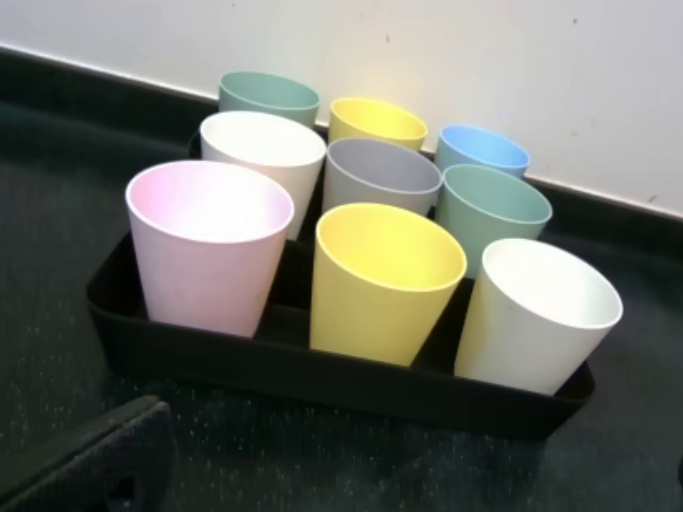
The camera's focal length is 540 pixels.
Rotate the picture 90 degrees clockwise: which edge, bottom or top, is the white cup at column 537, row 289 now closer to? -> bottom
If the pink cup at column 209, row 209 and the yellow cup at column 390, row 259 swapped places, would the pink cup at column 209, row 209 end up farther right in the picture? -> yes
The white cup at column 537, row 289 is not as close as the pink cup at column 209, row 209 to which side edge of the photo, left or right? -> left
If you cropped rows off the top of the photo one at a time, which of the white cup at column 537, row 289 or the pink cup at column 209, row 209 would disappear first? -> the pink cup
